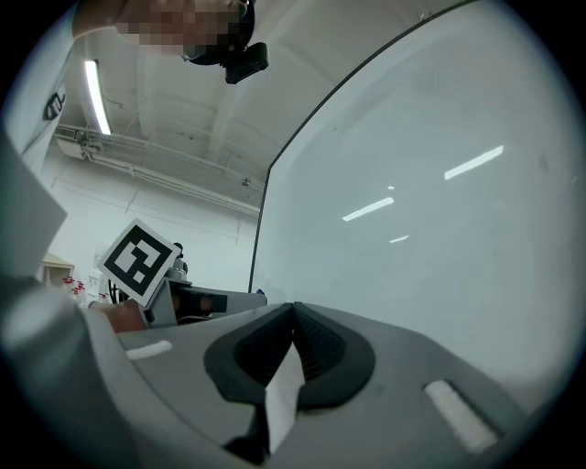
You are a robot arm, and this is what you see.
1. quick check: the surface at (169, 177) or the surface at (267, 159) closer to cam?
the surface at (169, 177)
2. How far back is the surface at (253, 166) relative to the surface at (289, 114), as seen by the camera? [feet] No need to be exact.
Around 4 ft deeper.
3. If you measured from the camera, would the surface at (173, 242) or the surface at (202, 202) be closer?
The surface at (173, 242), it seems.
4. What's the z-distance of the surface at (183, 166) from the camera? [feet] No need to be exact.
8 ft or so.
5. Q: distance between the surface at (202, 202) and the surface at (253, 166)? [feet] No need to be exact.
5 ft or so.
